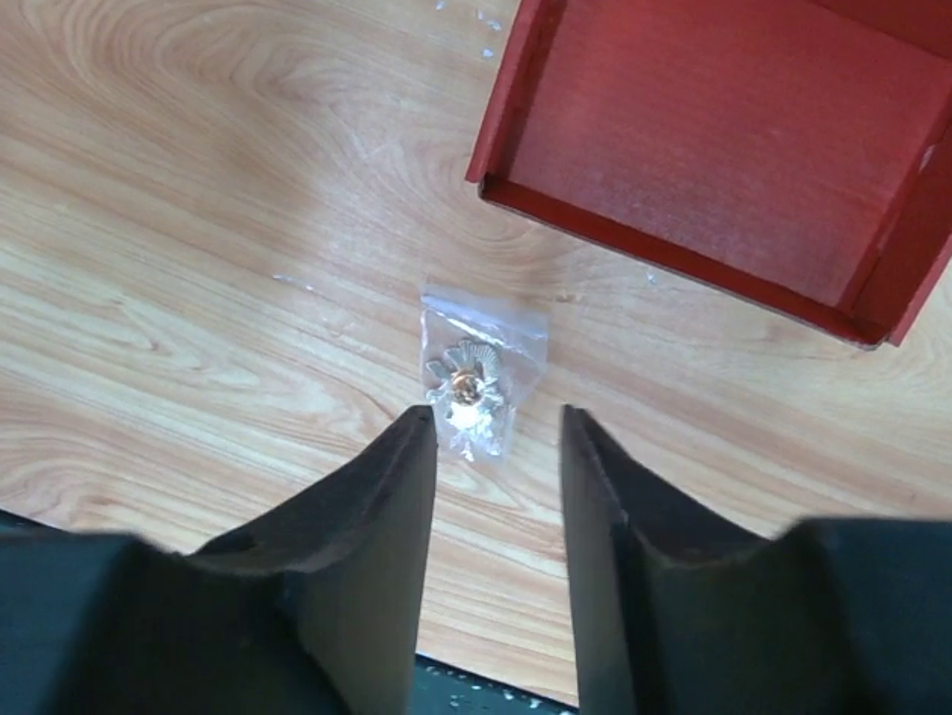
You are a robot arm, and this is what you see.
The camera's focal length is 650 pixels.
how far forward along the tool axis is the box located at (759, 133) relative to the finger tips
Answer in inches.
3.4 inches in the pointing direction.
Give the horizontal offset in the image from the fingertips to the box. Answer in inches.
About 3.2 inches right, I think.
